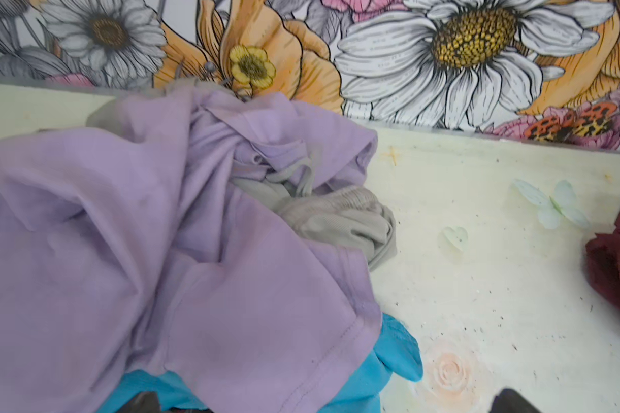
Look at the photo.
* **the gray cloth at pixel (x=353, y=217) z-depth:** 30.5 cm.
